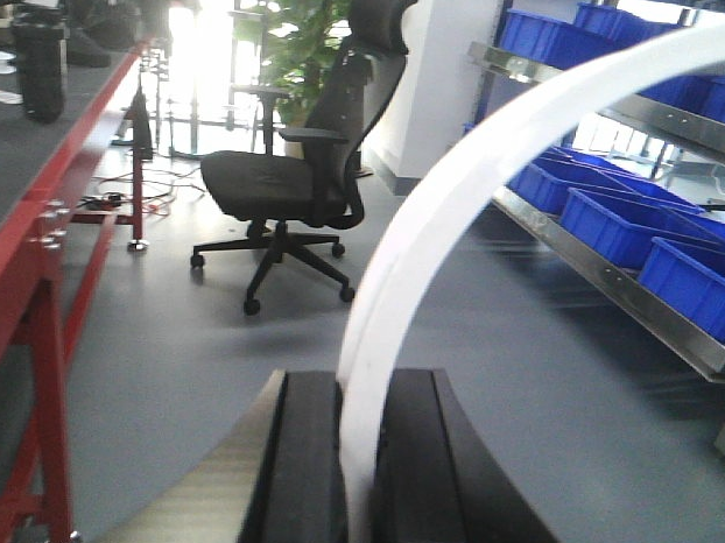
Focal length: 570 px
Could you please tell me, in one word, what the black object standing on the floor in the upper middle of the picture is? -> Chair
For this image, determine the depth of the spot at pixel (400, 473). -> Approx. 0.08 m
Estimate depth: the spot at pixel (40, 82). -> Approx. 1.06 m
Distance of the spot at pixel (229, 371) from the lens? -> Approx. 1.73 m
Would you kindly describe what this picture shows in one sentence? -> A long, white, curved object arcs up from dark gripper fingers in a bright room with a grey floor, a black office chair, a red-framed table on the left and racks of blue bins on the right.
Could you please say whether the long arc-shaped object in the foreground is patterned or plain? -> Plain, with no visible pattern
Let me know the depth of the white curved PVC pipe @ (455, 189). -> Approx. 0.09 m
